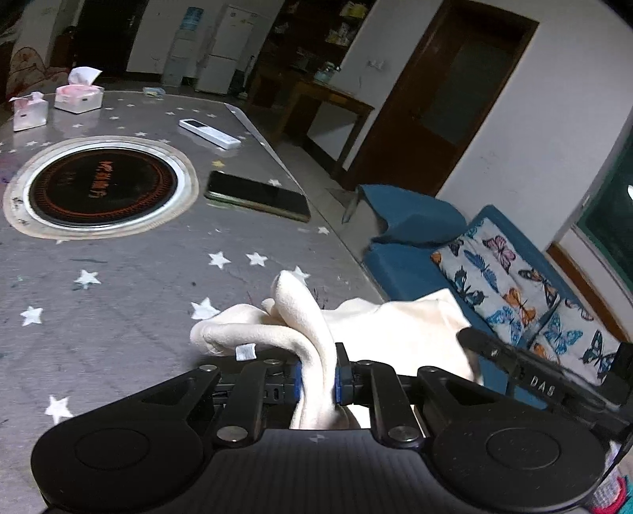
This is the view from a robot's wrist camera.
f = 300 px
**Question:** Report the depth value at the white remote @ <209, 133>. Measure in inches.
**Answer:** 21 inches

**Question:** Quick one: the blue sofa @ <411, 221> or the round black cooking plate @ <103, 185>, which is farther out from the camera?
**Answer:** The blue sofa

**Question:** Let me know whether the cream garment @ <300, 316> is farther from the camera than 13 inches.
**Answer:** No

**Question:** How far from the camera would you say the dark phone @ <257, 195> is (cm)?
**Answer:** 42 centimeters

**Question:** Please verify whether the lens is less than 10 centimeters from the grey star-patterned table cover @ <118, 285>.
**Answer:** No

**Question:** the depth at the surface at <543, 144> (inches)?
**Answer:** 46 inches

